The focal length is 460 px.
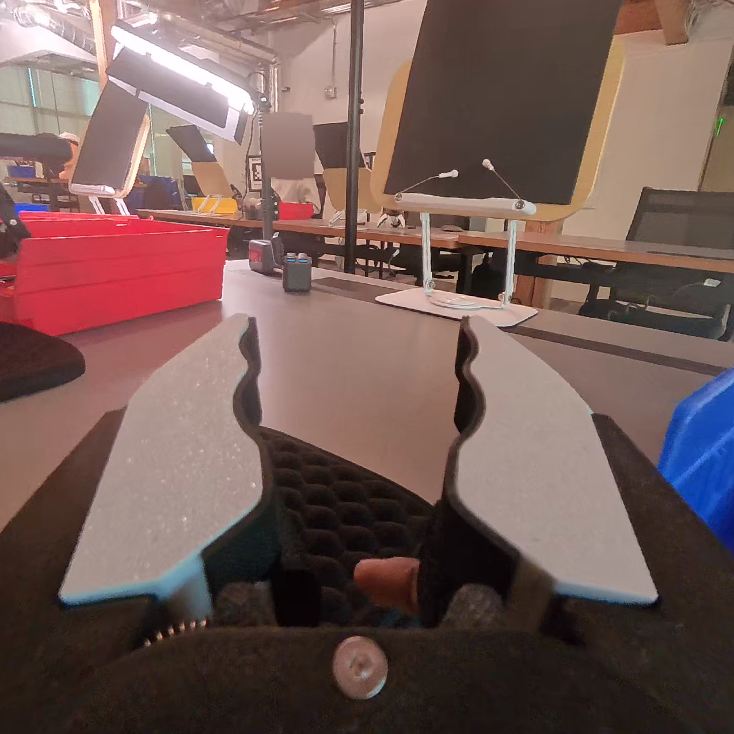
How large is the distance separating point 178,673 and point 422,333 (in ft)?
1.80

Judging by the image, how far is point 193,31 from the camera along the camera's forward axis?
15.542 feet

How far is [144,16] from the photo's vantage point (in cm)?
467.3

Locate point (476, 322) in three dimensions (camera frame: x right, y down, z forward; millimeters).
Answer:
(29, -12, 122)

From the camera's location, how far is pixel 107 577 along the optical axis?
0.206ft

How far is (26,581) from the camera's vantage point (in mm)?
62

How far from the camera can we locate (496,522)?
7.1cm

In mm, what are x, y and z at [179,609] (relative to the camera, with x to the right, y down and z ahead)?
(-26, 33, 65)

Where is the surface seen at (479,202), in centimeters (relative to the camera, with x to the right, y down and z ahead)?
(15.6, -23.1, 63.8)

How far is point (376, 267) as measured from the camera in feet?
12.05

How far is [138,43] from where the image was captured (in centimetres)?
86.7

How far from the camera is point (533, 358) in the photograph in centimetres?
10.8

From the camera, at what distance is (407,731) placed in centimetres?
4.7

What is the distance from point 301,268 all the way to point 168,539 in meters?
0.72
